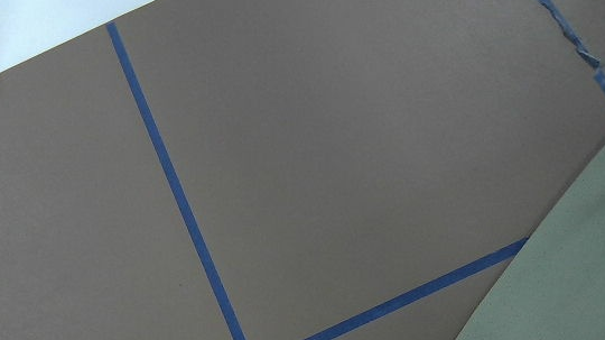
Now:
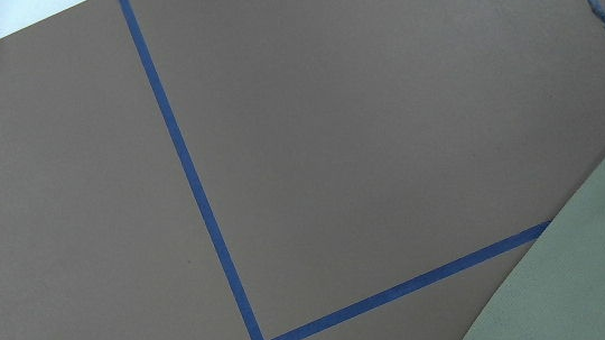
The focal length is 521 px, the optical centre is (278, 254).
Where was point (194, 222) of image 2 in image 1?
[185, 247]
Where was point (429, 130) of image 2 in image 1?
[409, 153]
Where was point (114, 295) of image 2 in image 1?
[109, 320]
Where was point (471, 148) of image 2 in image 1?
[449, 169]
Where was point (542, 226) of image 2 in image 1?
[521, 242]
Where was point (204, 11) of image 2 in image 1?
[191, 44]
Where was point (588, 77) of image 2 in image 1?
[561, 98]
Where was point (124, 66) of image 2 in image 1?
[116, 98]
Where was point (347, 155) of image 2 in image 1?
[331, 179]
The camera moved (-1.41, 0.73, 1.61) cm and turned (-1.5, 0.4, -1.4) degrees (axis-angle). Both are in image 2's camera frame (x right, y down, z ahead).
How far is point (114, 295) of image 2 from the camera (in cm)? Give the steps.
Match in image 1: (109, 320)
Lens distortion: small
With the camera's turn undone = (109, 320) rotated by (1.5, -0.4, 1.4) degrees = (104, 302)
Parallax in x = 104 - 114 = -10 px
Pixels from centre = 104 - 278 = -174 px
Depth = (focal length * move right - pixels from centre * move ahead) / parallax = (521 * (-1.41) - (-174) * 1.61) / (-10) = (-734.61 - (-280.14)) / (-10) = -454.47 / (-10) = 45.4 cm
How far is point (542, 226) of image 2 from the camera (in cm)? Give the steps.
Match in image 1: (521, 242)
Lens distortion: small
With the camera's turn undone = (521, 242) rotated by (1.5, -0.4, 1.4) degrees = (517, 234)
Parallax in x = 517 - 542 = -25 px
Pixels from centre = 517 - 278 = 239 px
Depth = (focal length * move right - pixels from centre * move ahead) / parallax = (521 * (-1.41) - 239 * 1.61) / (-25) = (-734.61 - 384.79) / (-25) = -1119.4 / (-25) = 44.8 cm
